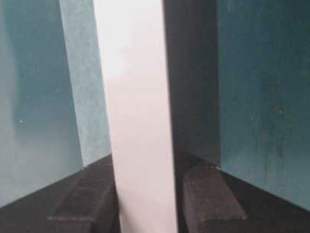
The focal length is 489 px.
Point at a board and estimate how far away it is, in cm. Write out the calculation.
Position in the image: (136, 84)
Opposite edges: (108, 127), (170, 122)
Size in pixels = sqrt((170 - 108)^2 + (127 - 122)^2) = 62 px
True size ≈ 1.5 cm
Depth = focal length * true size / size in pixels = 489 * 1.5 / 62 = 11.8 cm
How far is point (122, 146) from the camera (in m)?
0.117
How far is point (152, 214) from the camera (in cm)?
12.3
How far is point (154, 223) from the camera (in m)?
0.124
